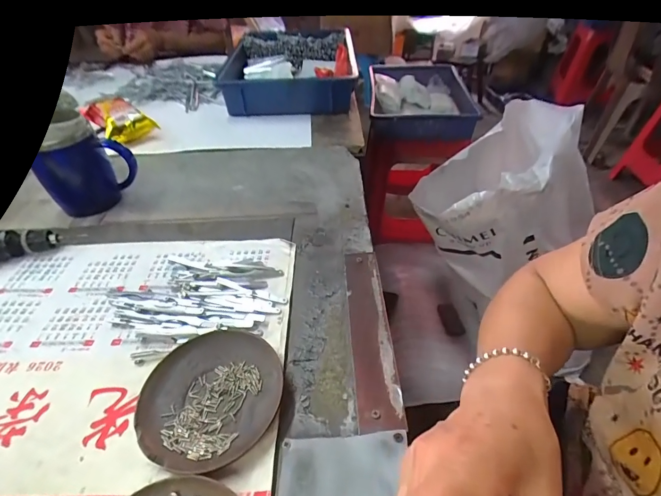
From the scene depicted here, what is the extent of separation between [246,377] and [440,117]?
911 mm

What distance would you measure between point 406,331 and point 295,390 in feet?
2.328

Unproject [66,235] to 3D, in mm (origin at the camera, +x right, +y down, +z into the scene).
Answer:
(-353, -17, 489)

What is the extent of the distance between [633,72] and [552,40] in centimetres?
46.3

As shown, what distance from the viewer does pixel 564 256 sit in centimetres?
34.4

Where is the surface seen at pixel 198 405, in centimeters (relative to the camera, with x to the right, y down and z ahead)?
(-10.9, 13.0, 30.2)

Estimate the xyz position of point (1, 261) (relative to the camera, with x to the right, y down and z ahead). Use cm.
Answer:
(-41.0, 1.7, 45.5)

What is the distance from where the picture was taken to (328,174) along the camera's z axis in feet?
1.941

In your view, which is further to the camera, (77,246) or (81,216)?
(81,216)

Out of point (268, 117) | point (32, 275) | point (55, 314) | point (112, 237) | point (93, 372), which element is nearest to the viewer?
point (93, 372)

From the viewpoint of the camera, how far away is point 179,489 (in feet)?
0.824

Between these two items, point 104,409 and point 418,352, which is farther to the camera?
point 418,352

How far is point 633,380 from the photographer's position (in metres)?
0.278

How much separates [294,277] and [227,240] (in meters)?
0.124

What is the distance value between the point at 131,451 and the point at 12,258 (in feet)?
1.091

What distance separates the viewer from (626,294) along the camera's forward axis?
26.5cm

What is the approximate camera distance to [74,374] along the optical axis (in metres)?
0.336

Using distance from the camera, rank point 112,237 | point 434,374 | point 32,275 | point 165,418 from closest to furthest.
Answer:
point 165,418 < point 32,275 < point 112,237 < point 434,374

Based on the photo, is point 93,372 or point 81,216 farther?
point 81,216

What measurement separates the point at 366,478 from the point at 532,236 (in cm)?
70.5

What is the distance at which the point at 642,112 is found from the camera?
5.779 ft

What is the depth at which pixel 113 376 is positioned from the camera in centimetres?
33.2

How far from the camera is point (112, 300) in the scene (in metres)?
0.399
